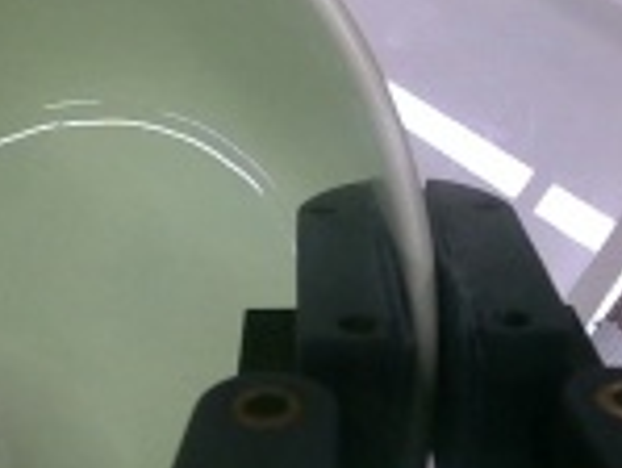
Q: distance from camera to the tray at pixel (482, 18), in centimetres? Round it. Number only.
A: 23
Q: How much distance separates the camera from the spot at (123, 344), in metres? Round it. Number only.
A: 0.15
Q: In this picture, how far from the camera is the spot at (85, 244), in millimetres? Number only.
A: 155
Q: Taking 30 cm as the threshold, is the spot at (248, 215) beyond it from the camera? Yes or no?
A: no
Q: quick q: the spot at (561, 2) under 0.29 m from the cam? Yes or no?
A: yes
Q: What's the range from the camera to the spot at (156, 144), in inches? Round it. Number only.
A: 6
